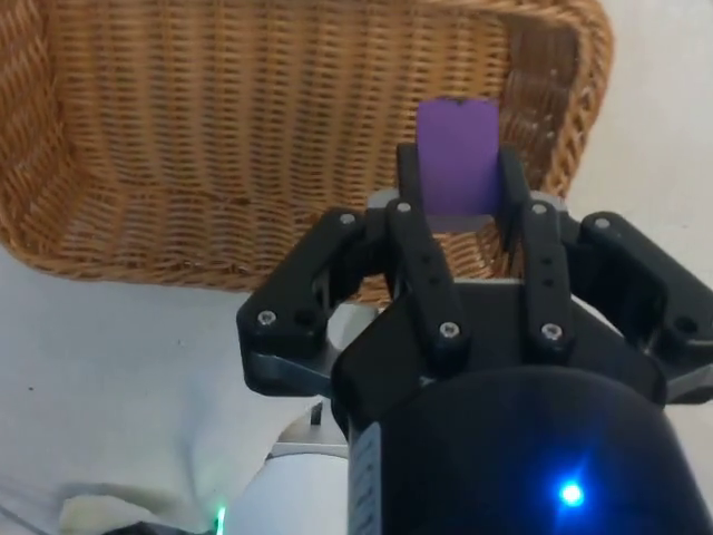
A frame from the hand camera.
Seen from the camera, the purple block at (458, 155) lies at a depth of 21.6 cm.
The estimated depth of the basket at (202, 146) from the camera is 37.8 cm.
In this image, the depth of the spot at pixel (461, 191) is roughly 21.4 cm.
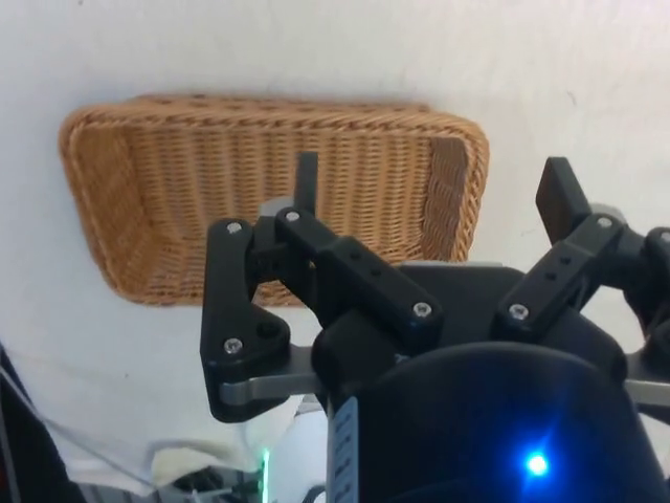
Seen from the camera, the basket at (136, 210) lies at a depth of 52.3 cm.
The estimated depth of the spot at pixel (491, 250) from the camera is 58.5 cm.
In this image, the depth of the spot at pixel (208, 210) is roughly 53.0 cm.
